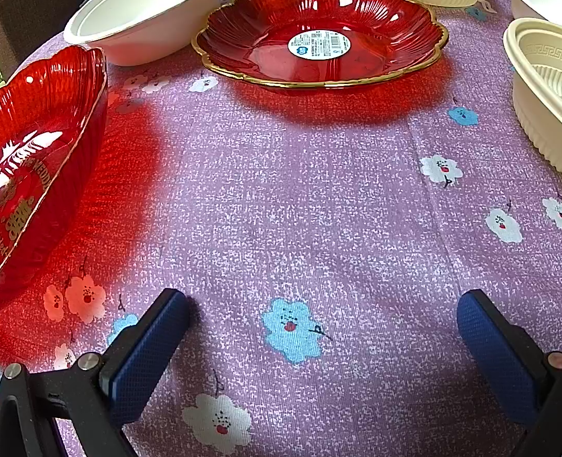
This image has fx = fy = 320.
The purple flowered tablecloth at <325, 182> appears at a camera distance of 13.8 cm.
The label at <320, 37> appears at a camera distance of 19.6 cm.
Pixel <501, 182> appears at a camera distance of 12.7 cm.
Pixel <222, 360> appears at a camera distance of 10.7 cm.
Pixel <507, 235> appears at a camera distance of 11.4 cm.
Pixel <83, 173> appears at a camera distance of 11.8 cm.
